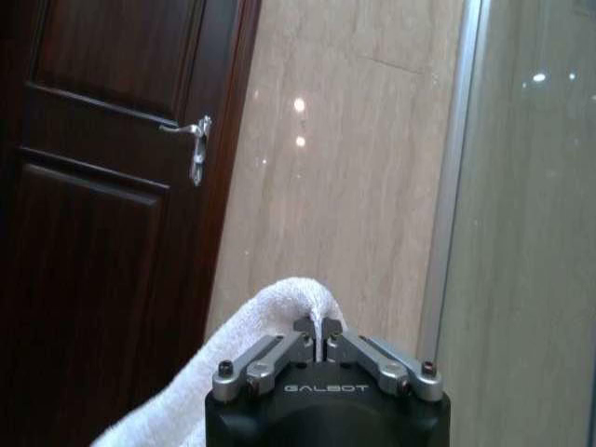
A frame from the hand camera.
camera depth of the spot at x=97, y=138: 86 centimetres
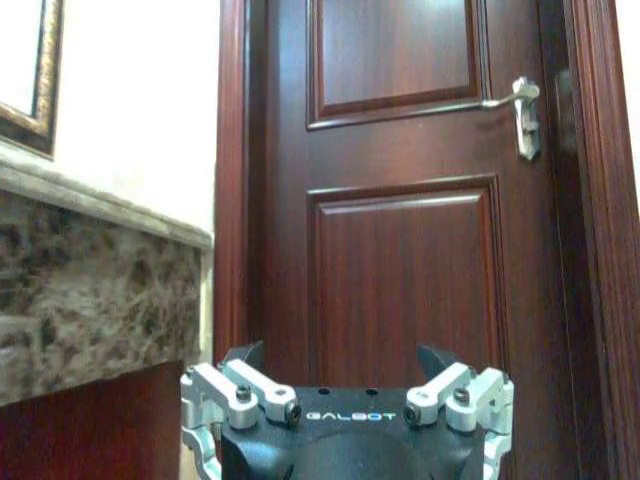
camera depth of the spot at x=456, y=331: 75 centimetres
